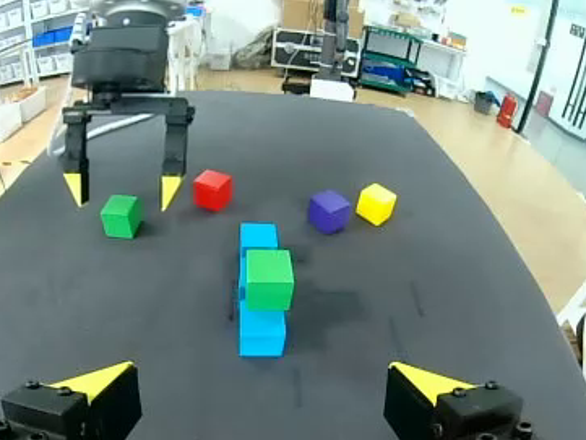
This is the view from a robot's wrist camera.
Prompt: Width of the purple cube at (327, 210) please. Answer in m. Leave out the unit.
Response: 0.04

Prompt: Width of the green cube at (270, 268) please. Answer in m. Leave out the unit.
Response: 0.03

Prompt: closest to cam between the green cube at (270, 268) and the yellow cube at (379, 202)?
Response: green cube

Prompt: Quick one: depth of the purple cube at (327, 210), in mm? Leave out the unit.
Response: 330

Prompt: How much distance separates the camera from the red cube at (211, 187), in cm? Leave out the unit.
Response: 34

